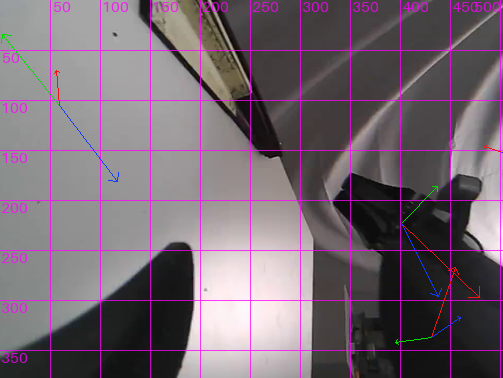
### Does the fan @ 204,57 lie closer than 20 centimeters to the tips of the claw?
no

